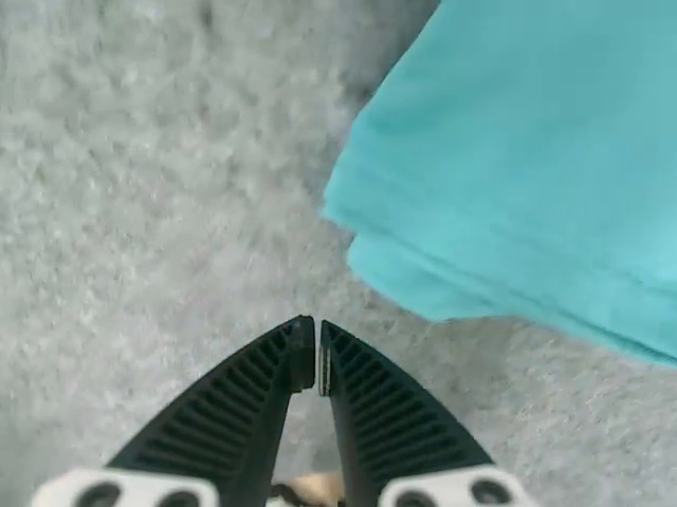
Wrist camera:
> does the spot at pixel [360, 284] sit closer to the lens than the spot at pixel [244, 35] does
Yes or no?
No.
> does the spot at pixel [243, 155] sit closer to the lens than the spot at pixel [495, 100] does
Yes or no?
No.
> does the spot at pixel [111, 26] sit closer to the lens than the spot at pixel [425, 116] does
Yes or no?
No.
> What's the depth to the spot at pixel [507, 182]? A rough figure will do.
14cm.
> how far is it the spot at pixel [244, 35] to the spot at pixel [495, 100]
A rough figure will do.
9cm.
> Any idea how far the spot at pixel [243, 155] is from the spot at pixel [425, 116]? A rough figure will do.
8cm.
> I need the actual distance from the spot at pixel [111, 26] to the spot at pixel [507, 182], not the on-screen one. A rough figure will do.
14cm.
